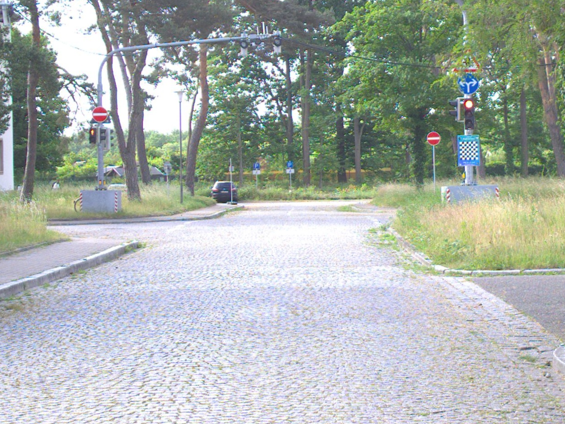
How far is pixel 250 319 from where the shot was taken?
1633 centimetres

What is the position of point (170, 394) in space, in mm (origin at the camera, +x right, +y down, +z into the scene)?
(-782, 1259, 10914)

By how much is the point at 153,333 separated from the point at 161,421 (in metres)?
5.41

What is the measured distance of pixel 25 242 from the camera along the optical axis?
31.1 m

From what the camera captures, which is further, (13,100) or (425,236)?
(13,100)

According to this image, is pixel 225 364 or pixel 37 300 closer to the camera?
pixel 225 364

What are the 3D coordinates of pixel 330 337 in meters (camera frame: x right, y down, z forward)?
(0.45, 1.17, 14.69)

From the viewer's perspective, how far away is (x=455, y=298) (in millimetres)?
19344

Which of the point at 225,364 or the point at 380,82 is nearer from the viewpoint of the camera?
the point at 225,364

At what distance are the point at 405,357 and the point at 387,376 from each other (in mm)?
1293

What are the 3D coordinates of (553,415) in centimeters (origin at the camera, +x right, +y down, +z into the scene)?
(177, 132, 1018)

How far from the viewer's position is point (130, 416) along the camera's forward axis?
999 cm

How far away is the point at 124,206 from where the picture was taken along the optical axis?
60.0 meters

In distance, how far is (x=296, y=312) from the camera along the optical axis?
17060mm

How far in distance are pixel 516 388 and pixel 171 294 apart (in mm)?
9362

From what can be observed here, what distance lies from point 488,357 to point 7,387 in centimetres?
411

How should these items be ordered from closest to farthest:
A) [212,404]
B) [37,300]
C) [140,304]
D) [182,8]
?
[212,404] → [140,304] → [37,300] → [182,8]

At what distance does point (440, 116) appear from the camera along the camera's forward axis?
68.7 metres

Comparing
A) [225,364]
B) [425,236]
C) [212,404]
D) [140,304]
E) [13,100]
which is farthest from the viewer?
[13,100]

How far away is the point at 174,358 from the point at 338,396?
8.30 ft

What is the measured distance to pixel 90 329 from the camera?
15921 millimetres

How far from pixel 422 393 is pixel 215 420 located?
6.33ft

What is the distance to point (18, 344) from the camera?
14959mm
